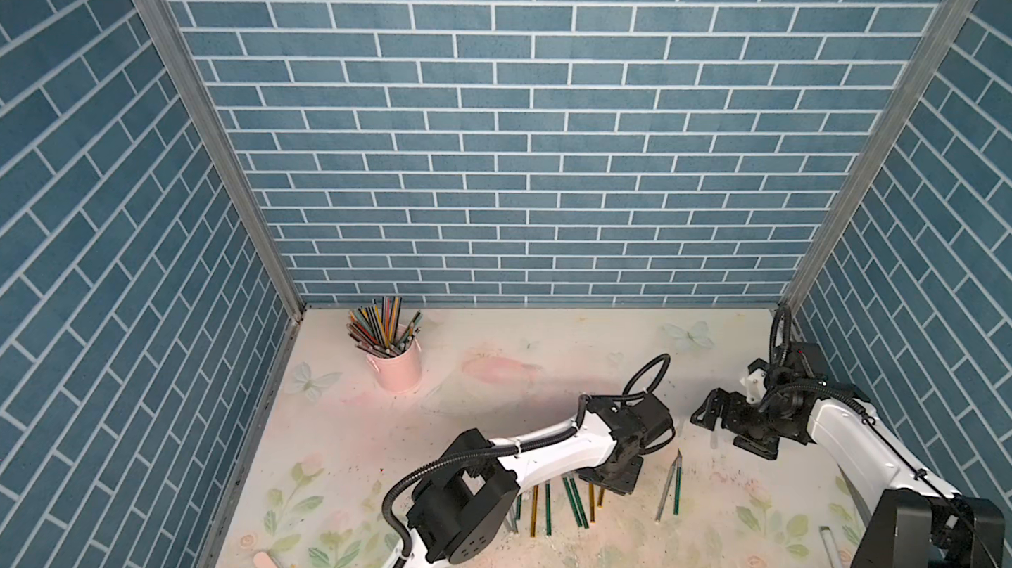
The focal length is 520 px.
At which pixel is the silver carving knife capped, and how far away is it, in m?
(661, 507), 0.919 m
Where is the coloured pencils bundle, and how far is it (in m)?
(375, 326), 1.000 m
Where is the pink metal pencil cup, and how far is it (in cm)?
(401, 372), 102.4 cm
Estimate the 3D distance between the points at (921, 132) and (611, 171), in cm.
51.6
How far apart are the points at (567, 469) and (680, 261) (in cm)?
69.5
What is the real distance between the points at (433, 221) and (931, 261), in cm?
89.7
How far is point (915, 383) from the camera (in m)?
0.88
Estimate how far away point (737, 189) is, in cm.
103.7
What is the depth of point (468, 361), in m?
1.13
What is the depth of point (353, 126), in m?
0.93
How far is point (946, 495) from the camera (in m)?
0.47
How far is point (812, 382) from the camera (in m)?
0.66
